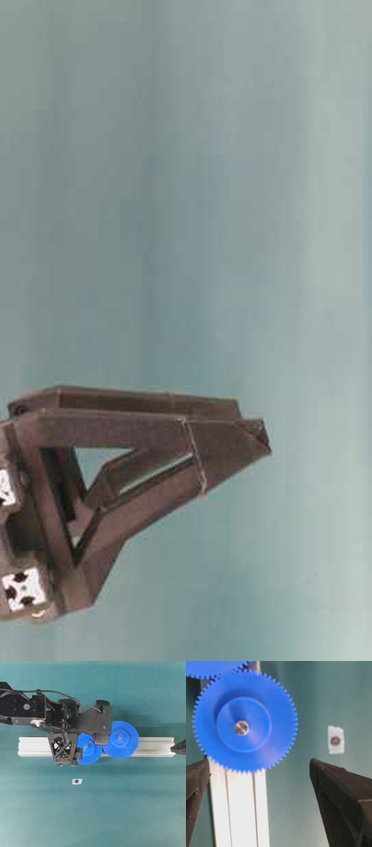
The extra depth of the shaft at pixel (x=242, y=727) over the point at (x=354, y=810) is 152 mm.
Taking depth into account, the shaft at pixel (x=242, y=727) and the point at (x=369, y=707) are 158 mm apart.
The estimated depth of the point at (x=307, y=684) from the camera is 324 mm.
The distance from the point at (x=312, y=750) to the point at (x=281, y=730) is 77 mm.
In this image, the depth of the point at (x=293, y=697) is roughly 327 mm.
